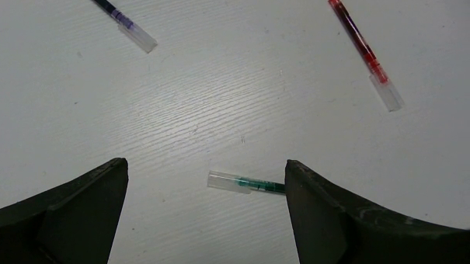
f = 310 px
- How far are the gripper fingertips from the purple pen at (139, 36)? [inches]
- 8.8 inches.
